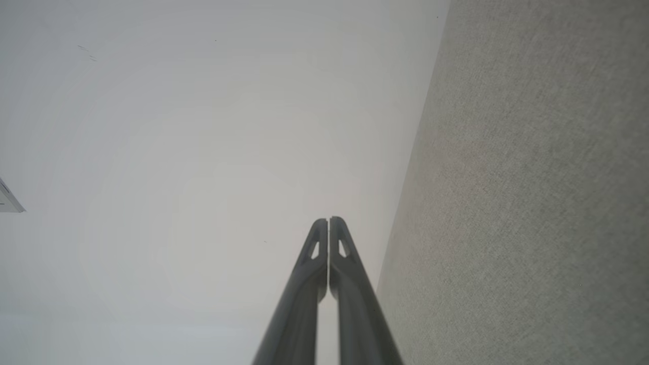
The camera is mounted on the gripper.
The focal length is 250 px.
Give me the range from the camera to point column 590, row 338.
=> About 0.122 metres.
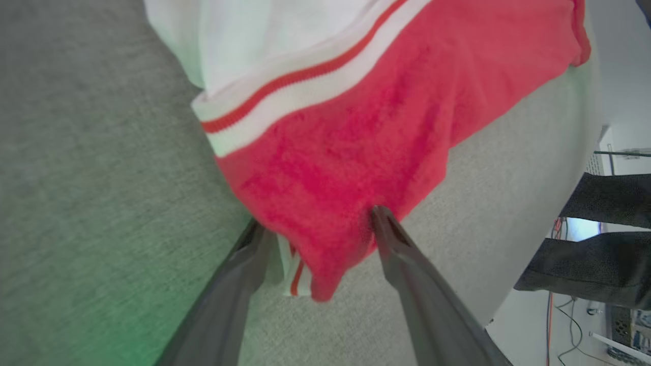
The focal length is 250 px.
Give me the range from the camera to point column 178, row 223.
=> About 0.103 metres.
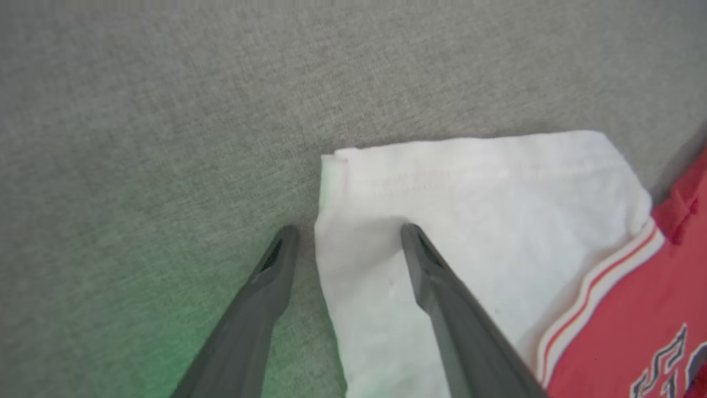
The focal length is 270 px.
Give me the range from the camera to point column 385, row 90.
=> About 0.132 metres.
